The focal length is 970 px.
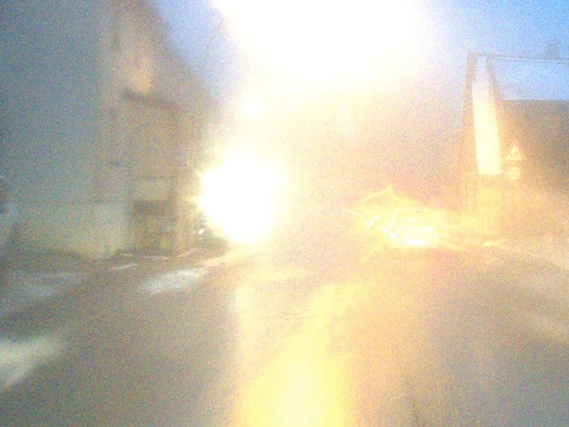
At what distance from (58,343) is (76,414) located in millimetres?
3289

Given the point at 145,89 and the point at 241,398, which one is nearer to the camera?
the point at 241,398

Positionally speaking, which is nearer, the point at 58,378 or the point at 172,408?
the point at 172,408

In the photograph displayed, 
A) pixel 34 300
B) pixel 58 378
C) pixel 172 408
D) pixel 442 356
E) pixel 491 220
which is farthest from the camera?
pixel 491 220

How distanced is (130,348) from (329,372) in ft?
8.33

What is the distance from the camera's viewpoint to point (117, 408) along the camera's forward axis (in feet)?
23.8

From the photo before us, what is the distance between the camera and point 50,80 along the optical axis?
2201 centimetres

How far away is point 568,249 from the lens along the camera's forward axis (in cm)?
2626

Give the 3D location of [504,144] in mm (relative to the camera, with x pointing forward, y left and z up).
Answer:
(32281, -7410, 2215)

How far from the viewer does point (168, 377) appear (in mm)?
8542

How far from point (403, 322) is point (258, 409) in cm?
575

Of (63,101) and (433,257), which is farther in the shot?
(433,257)

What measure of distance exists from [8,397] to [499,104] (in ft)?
103

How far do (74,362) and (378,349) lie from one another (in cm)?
305

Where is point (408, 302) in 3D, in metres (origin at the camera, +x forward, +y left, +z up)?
(15.23, -1.95, -1.33)

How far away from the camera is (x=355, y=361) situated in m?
9.32

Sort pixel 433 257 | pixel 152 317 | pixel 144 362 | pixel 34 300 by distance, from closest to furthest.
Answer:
pixel 144 362 < pixel 152 317 < pixel 34 300 < pixel 433 257

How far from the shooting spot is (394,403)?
7.60 meters

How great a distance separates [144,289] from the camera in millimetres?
16813

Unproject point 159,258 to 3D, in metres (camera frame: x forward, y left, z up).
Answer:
(24.96, 3.09, -1.07)

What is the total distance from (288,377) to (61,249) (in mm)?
14388

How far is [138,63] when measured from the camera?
27.8m

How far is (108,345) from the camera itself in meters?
10.3
